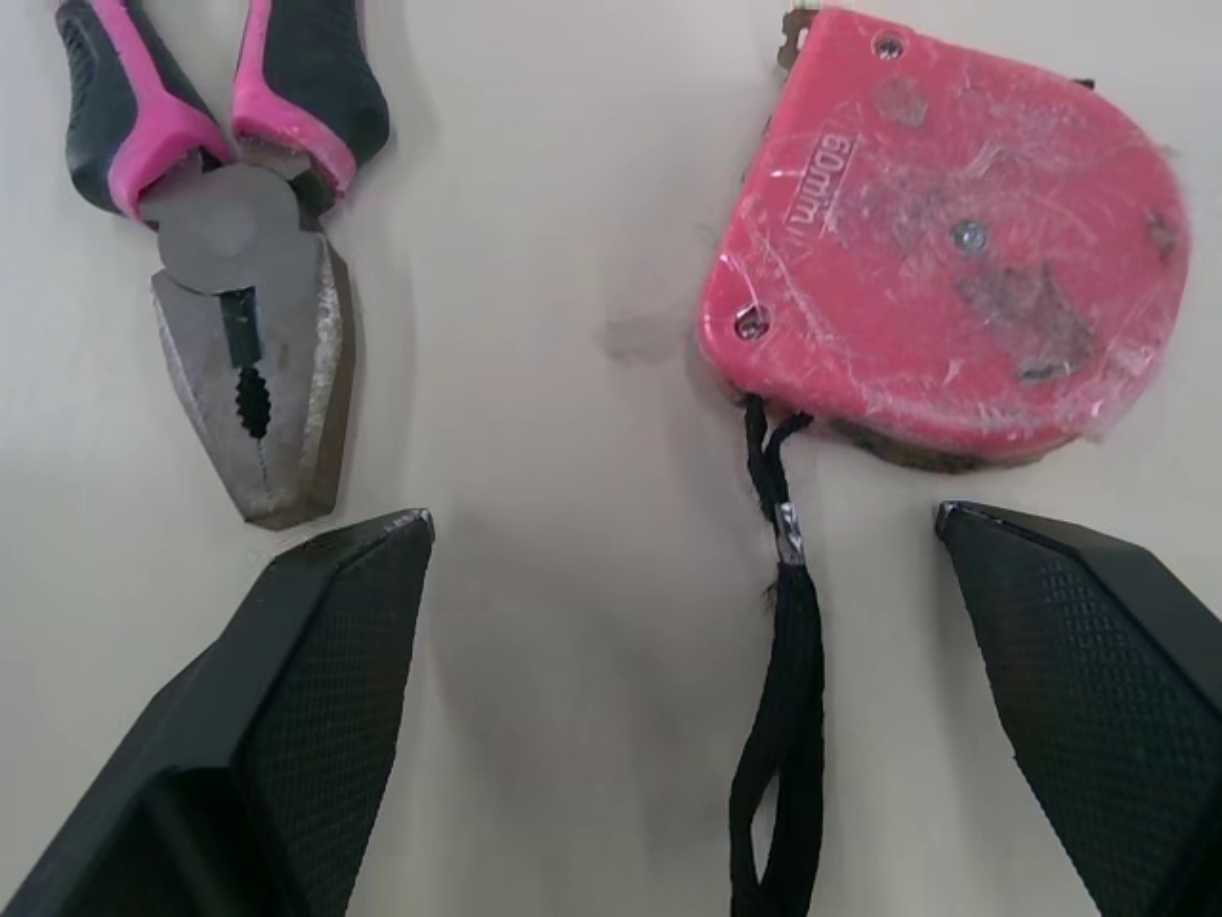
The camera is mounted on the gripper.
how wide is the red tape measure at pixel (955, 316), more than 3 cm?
Yep
